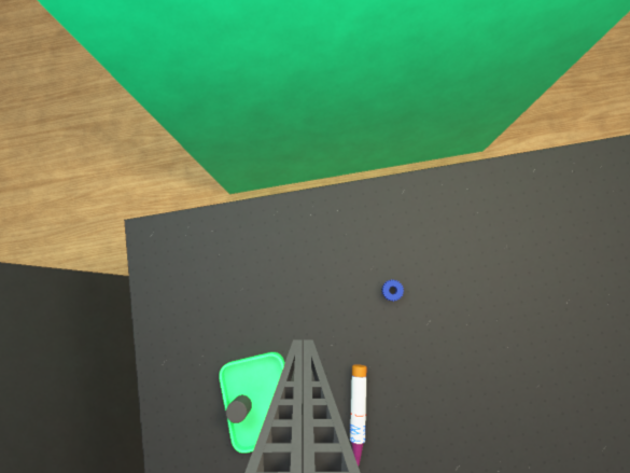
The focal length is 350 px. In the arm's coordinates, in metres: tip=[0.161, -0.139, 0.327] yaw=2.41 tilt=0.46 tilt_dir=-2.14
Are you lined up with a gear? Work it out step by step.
Gear: at (396, 287)
Where the gripper would land: (322, 311)
Error right in the image ≈ 0.097 m
Error up in the image ≈ 0.033 m
Image right, in the arm's axes = (cos(yaw), sin(yaw)) = (cos(2.41), sin(2.41)) = (-0.744, 0.668)
Image up, in the arm's axes = (-sin(yaw), cos(yaw)) = (-0.668, -0.744)
Move = error right · image right + error up · image up = 0.097 · (-0.744, 0.668) + 0.033 · (-0.668, -0.744) = (-0.094, 0.040) m
New position = tip + move = (0.161, -0.139) + (-0.094, 0.040) = (0.067, -0.099) m
Length of the move = √((-0.094)² + 0.040²) = 0.102 m
Lined up (within 0.02 m)? 0.102 ≥ 0.02, so no
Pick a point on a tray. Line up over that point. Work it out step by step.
Tray: at (256, 387)
Where the gripper would land: (322, 311)
Error right in the image ≈ -0.086 m
Error up in the image ≈ -0.097 m
Image right, in the arm's axes = (cos(yaw), sin(yaw)) = (cos(2.41), sin(2.41)) = (-0.744, 0.668)
Image up, in the arm's axes = (-sin(yaw), cos(yaw)) = (-0.668, -0.744)
Move = error right · image right + error up · image up = -0.086 · (-0.744, 0.668) + (-0.097) · (-0.668, -0.744) = (0.129, 0.015) m
New position = tip + move = (0.161, -0.139) + (0.129, 0.015) = (0.290, -0.124) m
Length of the move = √(0.129² + 0.015²) = 0.130 m
Already lined up (within 0.02 m)? 0.130 ≥ 0.02, so no
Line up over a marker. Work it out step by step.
Marker: at (358, 409)
Where the gripper would land: (322, 311)
Error right in the image ≈ 0.044 m
Error up in the image ≈ -0.118 m
Image right, in the arm's axes = (cos(yaw), sin(yaw)) = (cos(2.41), sin(2.41)) = (-0.744, 0.668)
Image up, in the arm's axes = (-sin(yaw), cos(yaw)) = (-0.668, -0.744)
Move = error right · image right + error up · image up = 0.044 · (-0.744, 0.668) + (-0.118) · (-0.668, -0.744) = (0.046, 0.117) m
New position = tip + move = (0.161, -0.139) + (0.046, 0.117) = (0.207, -0.022) m
Length of the move = √(0.046² + 0.117²) = 0.126 m
Already lined up (within 0.02 m)? 0.126 ≥ 0.02, so no
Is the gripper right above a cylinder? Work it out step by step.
Cylinder: at (238, 408)
Where the gripper would land: (322, 311)
Error right in the image ≈ -0.101 m
Error up in the image ≈ -0.115 m
Image right, in the arm's axes = (cos(yaw), sin(yaw)) = (cos(2.41), sin(2.41)) = (-0.744, 0.668)
Image up, in the arm's axes = (-sin(yaw), cos(yaw)) = (-0.668, -0.744)
Move = error right · image right + error up · image up = -0.101 · (-0.744, 0.668) + (-0.115) · (-0.668, -0.744) = (0.152, 0.018) m
New position = tip + move = (0.161, -0.139) + (0.152, 0.018) = (0.313, -0.121) m
Length of the move = √(0.152² + 0.018²) = 0.153 m
Lined up (within 0.02 m)? 0.153 ≥ 0.02, so no
